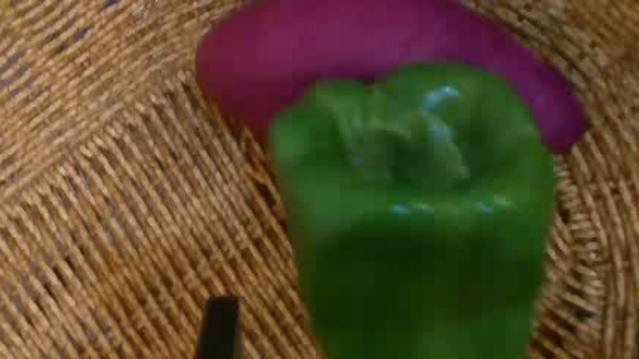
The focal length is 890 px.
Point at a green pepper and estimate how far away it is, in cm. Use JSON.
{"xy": [418, 174], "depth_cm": 20.7}
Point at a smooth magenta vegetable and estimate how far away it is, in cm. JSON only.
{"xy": [295, 39], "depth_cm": 25.1}
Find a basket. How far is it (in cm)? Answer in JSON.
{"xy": [25, 202], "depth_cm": 30.4}
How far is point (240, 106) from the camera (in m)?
0.266
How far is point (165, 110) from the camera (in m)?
0.304
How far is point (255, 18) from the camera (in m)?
0.263
